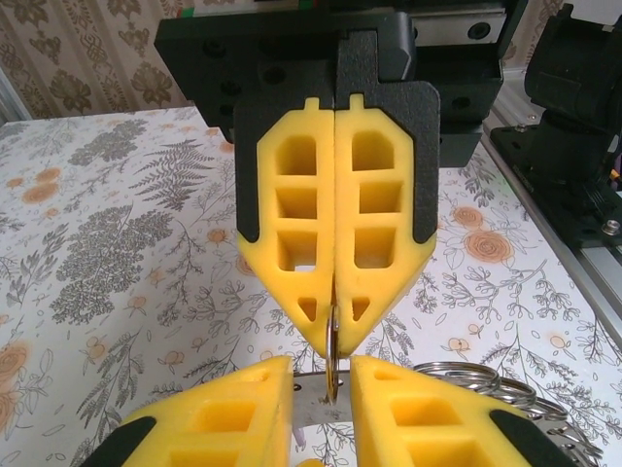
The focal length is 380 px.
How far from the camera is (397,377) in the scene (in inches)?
3.05

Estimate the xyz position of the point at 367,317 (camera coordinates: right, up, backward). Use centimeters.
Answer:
(1.3, -2.1, -9.4)

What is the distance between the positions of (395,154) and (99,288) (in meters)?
0.321

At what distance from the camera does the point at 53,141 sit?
55.0 cm

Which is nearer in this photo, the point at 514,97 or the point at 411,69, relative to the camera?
the point at 411,69

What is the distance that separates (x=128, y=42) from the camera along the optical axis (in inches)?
23.12

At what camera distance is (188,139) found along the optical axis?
0.520m

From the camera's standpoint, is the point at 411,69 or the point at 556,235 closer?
the point at 411,69

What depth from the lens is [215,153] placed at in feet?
1.598

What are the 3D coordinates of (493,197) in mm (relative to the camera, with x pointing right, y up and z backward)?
(179, 36, -377)

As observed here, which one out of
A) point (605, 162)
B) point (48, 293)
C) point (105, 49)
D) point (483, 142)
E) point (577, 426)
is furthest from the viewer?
point (105, 49)

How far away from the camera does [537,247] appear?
0.324m

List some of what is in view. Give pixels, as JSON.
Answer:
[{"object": "band", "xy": [313, 419]}, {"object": "ring", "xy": [332, 377]}]

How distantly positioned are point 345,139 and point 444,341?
0.708 feet

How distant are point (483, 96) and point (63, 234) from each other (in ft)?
1.359

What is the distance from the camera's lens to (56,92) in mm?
642

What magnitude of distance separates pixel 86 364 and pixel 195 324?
0.082 metres

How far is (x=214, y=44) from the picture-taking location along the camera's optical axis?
0.107m
